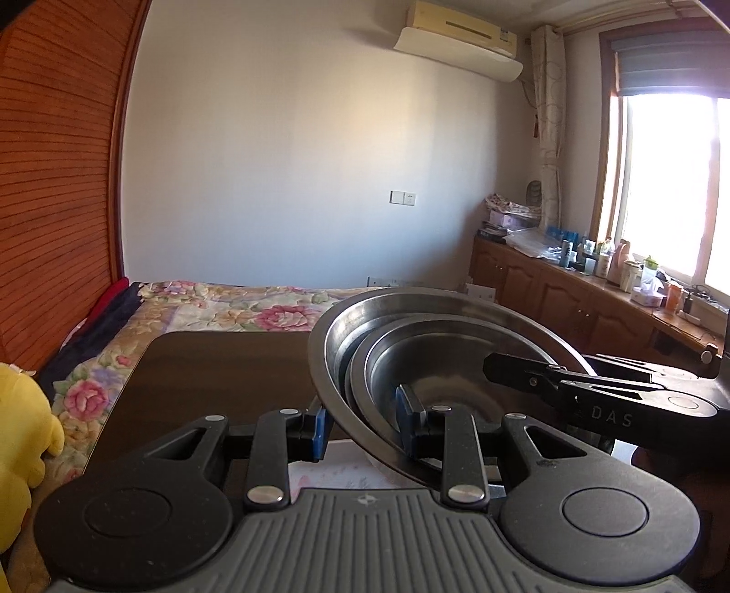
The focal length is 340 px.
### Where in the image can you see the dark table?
(219, 370)

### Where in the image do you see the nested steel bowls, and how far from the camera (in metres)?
(438, 361), 0.22 meters

